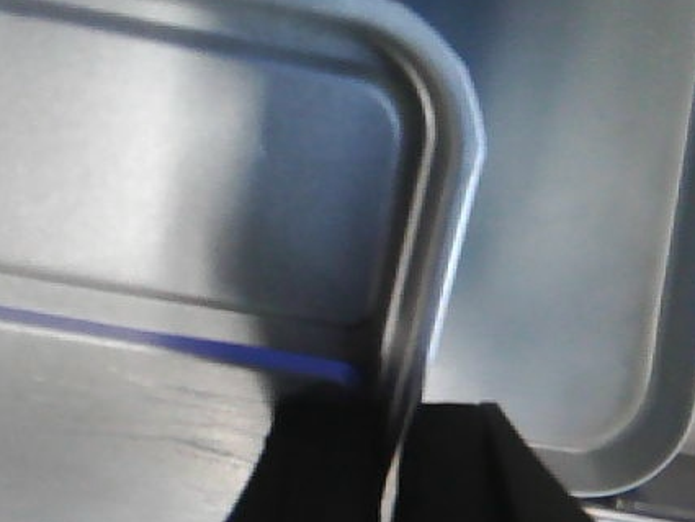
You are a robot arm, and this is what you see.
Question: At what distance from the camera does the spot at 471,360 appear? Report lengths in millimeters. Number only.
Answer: 236

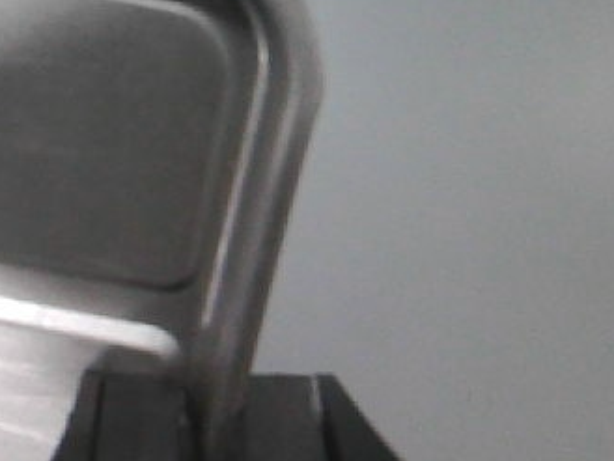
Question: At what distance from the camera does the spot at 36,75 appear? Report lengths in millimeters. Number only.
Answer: 112

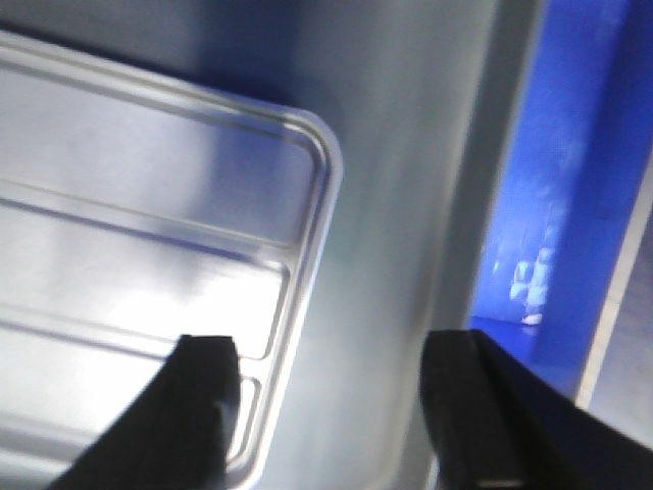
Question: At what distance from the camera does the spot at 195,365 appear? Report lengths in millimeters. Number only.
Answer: 96

